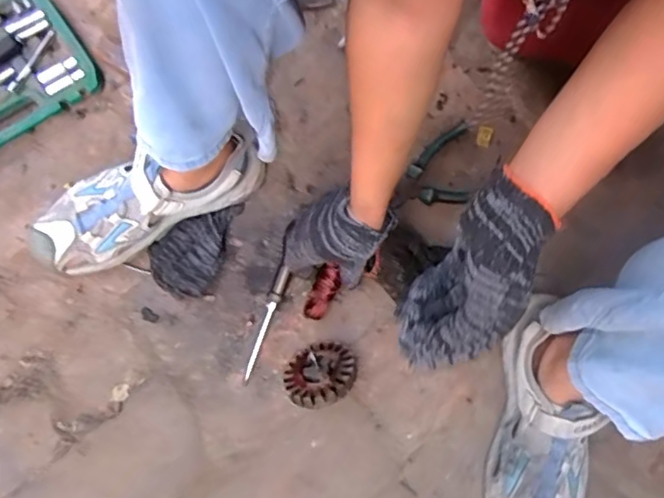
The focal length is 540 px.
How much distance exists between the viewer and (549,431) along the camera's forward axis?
541 mm

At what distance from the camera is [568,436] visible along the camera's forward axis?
21.15 inches

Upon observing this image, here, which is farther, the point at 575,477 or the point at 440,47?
the point at 575,477

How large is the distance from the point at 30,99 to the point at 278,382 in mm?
475

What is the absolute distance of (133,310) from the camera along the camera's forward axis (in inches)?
26.71

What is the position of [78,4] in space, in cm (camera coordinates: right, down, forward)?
(-34.6, -33.8, 73.5)

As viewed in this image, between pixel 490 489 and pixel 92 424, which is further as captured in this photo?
pixel 92 424

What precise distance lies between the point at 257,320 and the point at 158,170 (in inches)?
8.22

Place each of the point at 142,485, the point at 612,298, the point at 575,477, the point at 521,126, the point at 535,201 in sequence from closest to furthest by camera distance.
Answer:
the point at 535,201
the point at 612,298
the point at 575,477
the point at 142,485
the point at 521,126

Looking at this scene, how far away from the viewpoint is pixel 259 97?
46.5 cm

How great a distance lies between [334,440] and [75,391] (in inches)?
11.85

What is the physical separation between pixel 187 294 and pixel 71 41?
377mm

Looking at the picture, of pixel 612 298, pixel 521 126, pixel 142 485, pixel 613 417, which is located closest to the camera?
pixel 612 298

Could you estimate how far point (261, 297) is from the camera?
668mm

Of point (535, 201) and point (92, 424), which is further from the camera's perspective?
point (92, 424)

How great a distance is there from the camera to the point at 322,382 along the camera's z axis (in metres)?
0.59

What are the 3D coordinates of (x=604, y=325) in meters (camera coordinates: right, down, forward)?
(0.225, 0.061, 0.434)

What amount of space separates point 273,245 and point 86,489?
0.32m

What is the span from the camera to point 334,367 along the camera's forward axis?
60.7cm

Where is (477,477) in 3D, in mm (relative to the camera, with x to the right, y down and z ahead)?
(165, 250, 626)

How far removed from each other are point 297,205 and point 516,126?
0.32m

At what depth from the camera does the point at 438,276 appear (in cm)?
47.0

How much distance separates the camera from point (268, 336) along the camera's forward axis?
65.7 cm
